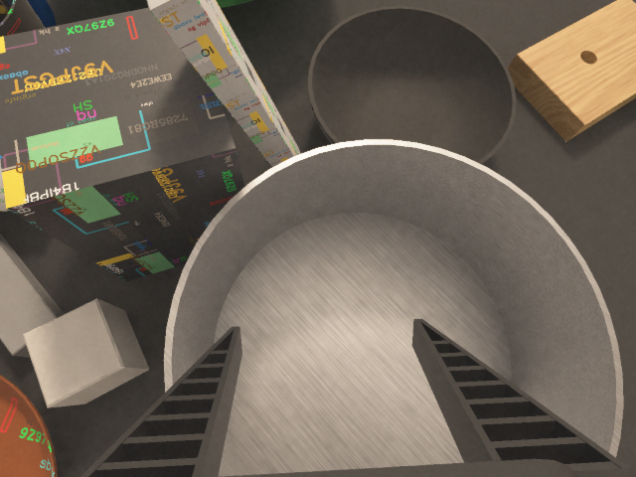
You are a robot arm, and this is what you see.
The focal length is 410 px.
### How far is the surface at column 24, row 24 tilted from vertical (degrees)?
1

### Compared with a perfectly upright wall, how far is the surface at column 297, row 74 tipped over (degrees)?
90

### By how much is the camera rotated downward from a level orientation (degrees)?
70

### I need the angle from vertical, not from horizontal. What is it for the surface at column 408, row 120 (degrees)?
90

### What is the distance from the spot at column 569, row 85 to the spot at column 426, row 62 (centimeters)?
12.2

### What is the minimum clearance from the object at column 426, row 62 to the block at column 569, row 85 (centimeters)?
4.4

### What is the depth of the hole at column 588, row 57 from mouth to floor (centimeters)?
0.8

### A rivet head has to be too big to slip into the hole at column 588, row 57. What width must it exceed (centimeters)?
1.5

